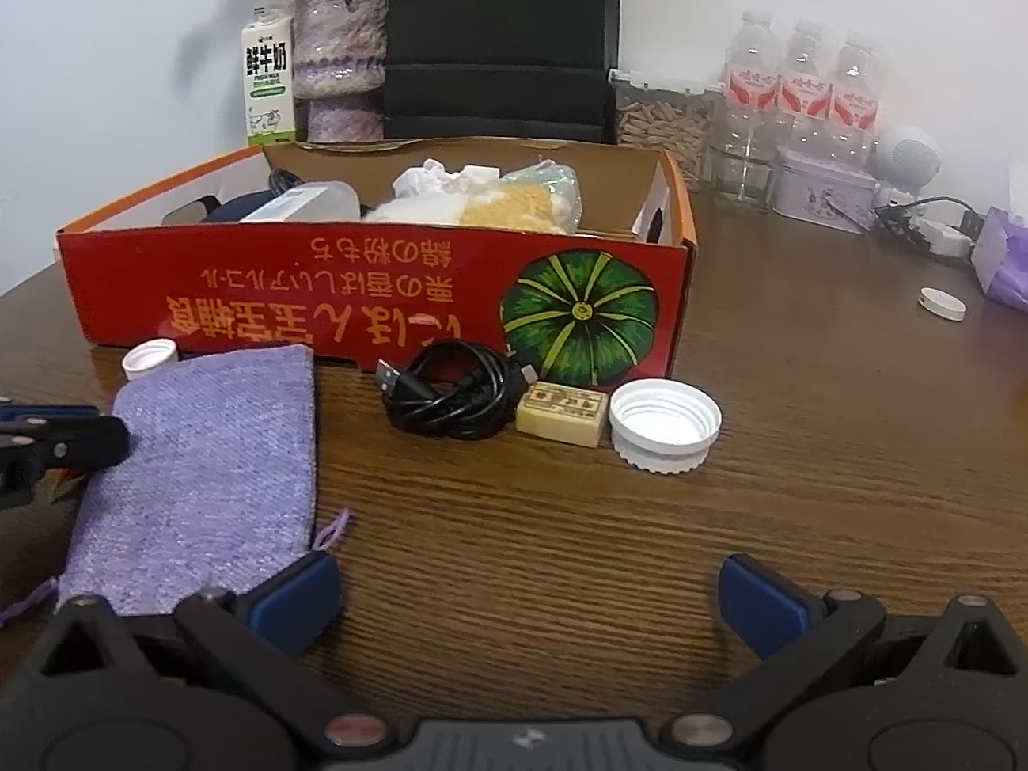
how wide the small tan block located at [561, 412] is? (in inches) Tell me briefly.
The width of the small tan block located at [561, 412] is 0.9 inches.

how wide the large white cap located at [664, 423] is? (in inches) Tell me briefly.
The width of the large white cap located at [664, 423] is 1.6 inches.

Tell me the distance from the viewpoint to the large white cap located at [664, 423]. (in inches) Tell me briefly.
The range from the camera to the large white cap located at [664, 423] is 8.2 inches.

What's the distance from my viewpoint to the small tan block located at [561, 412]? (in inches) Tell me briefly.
The camera is separated from the small tan block located at [561, 412] by 8.6 inches.

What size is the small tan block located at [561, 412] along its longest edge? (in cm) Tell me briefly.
The longest visible dimension of the small tan block located at [561, 412] is 3.3 centimeters.

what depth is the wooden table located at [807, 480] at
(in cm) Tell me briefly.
The estimated depth of the wooden table located at [807, 480] from the camera is 21.0 centimeters.

